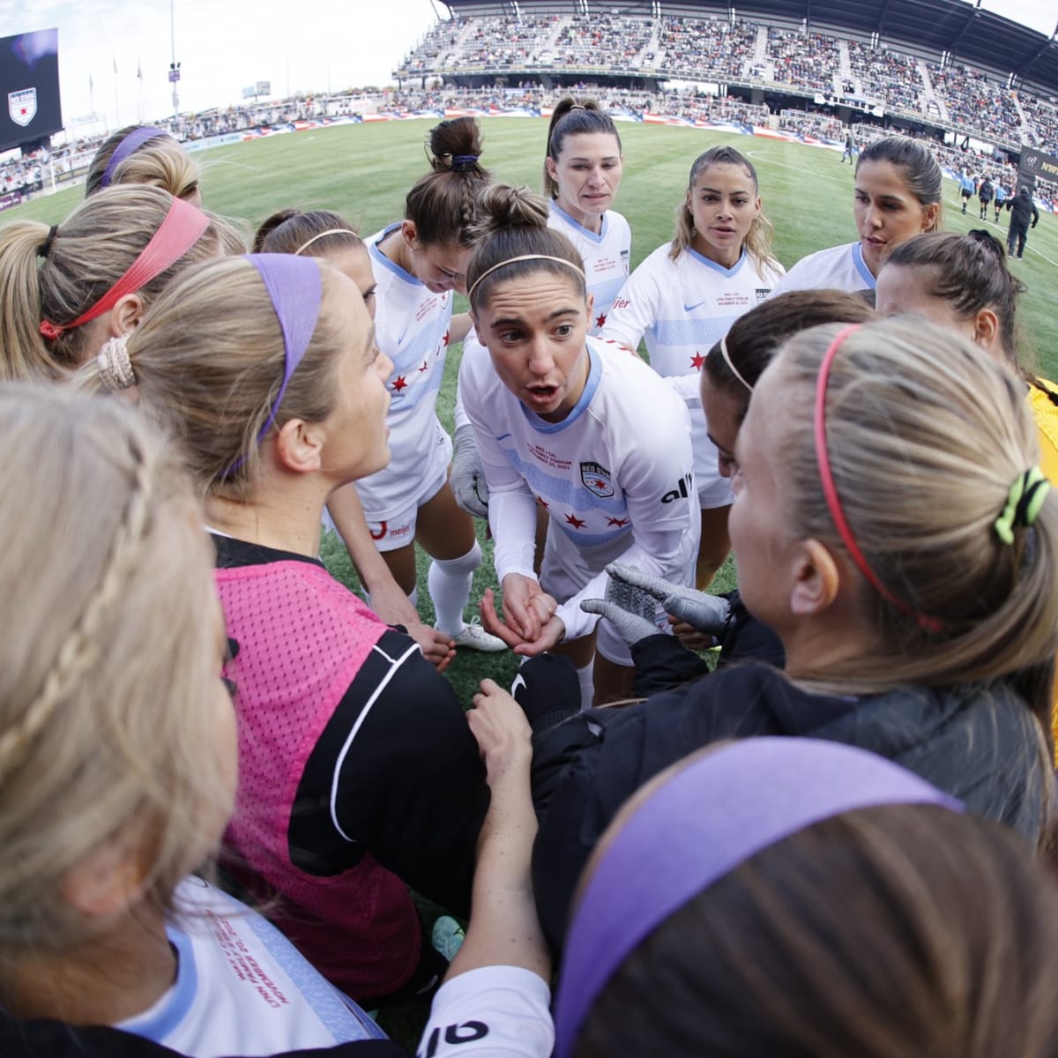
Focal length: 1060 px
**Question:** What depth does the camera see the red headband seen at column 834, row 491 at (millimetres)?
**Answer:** 738 mm

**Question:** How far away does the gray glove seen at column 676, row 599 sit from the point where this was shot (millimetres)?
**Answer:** 1130 mm

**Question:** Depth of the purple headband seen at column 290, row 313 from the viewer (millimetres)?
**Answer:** 934 mm

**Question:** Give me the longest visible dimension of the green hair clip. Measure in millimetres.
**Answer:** 54 mm

